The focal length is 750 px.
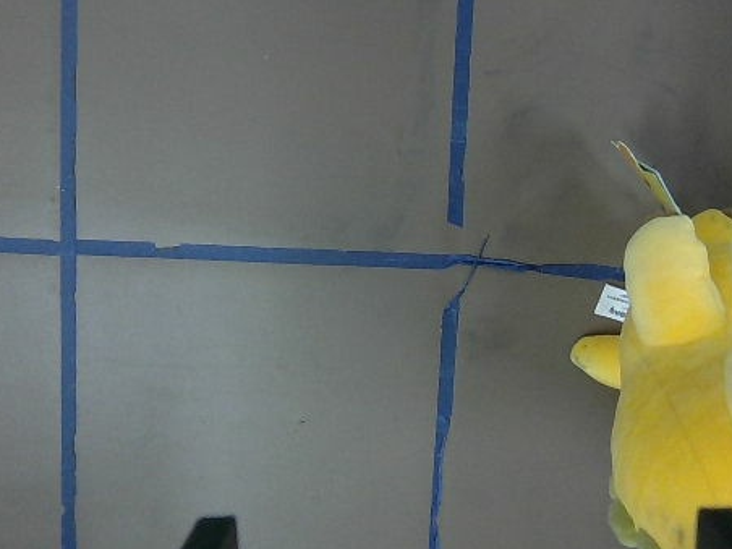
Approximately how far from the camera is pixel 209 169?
1.547 feet

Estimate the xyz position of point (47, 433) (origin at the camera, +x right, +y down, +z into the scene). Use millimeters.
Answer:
(-205, 102, 498)

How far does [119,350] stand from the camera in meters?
0.49

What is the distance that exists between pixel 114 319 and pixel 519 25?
31.3 centimetres

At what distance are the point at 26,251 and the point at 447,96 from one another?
0.28 m

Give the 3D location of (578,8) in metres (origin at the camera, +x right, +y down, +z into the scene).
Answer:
(0.130, -0.162, 0.448)

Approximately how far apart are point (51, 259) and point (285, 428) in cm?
18.2

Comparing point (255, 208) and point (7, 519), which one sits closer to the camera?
point (255, 208)

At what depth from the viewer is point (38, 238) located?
1.582 ft

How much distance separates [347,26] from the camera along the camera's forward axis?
456 mm

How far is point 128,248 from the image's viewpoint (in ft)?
1.58

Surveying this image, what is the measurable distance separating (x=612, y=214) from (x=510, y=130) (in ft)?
0.27

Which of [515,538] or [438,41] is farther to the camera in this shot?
[515,538]

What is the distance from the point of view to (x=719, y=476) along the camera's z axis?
0.27 meters

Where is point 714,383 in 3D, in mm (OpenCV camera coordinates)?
(138, 43, 292)

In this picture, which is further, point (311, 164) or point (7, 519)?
point (7, 519)

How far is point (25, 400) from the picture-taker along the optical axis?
496mm

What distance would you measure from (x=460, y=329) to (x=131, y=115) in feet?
0.80

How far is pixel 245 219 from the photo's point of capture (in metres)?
0.47

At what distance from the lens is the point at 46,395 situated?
495mm

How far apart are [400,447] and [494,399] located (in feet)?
0.22
